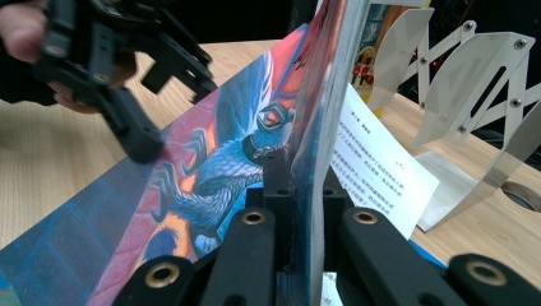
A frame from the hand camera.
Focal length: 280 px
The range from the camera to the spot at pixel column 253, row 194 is 9.2 centimetres.
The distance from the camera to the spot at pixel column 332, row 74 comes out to 7.5 centimetres.
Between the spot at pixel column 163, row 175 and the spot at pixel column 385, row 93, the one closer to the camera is the spot at pixel column 163, row 175.
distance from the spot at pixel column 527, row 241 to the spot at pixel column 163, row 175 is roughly 34.4 centimetres
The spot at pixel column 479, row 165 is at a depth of 36.6 centimetres.
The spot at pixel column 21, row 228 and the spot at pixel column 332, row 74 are 25.5 centimetres apart.
